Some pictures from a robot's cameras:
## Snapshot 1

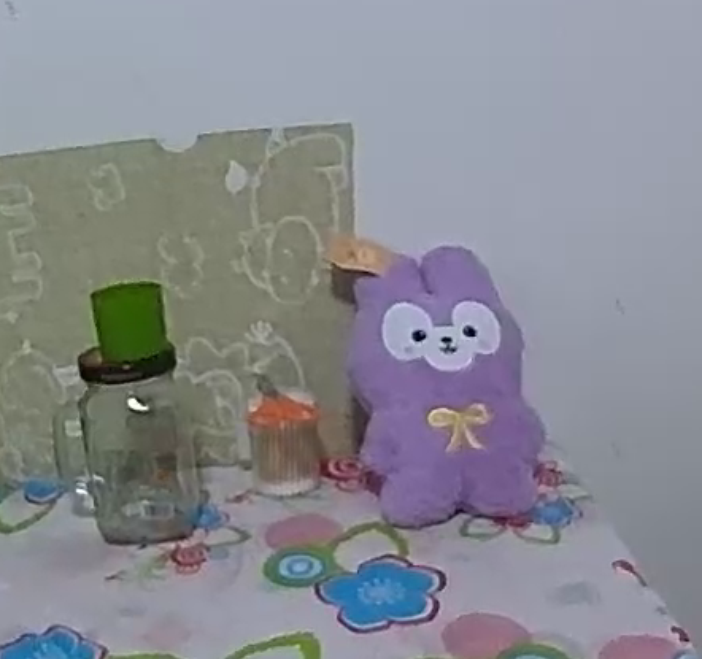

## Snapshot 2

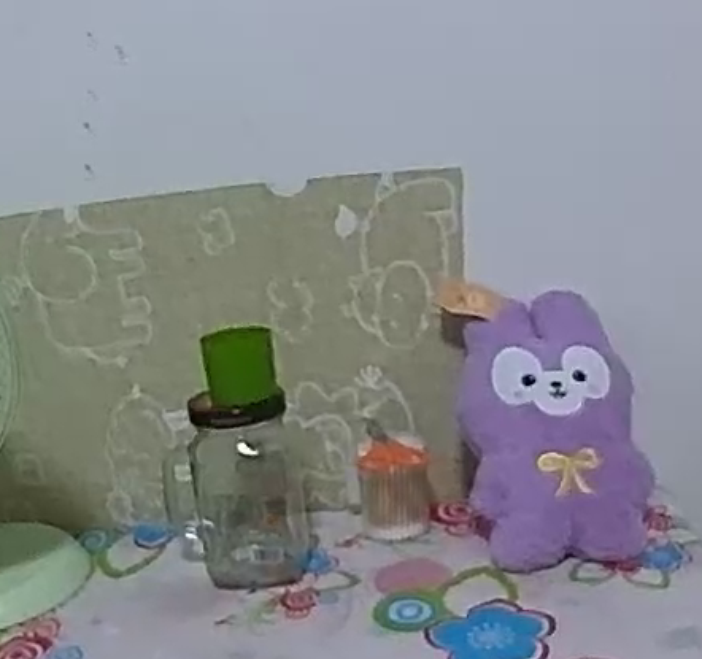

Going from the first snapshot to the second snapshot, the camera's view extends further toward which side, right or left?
left
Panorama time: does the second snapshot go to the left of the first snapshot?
yes
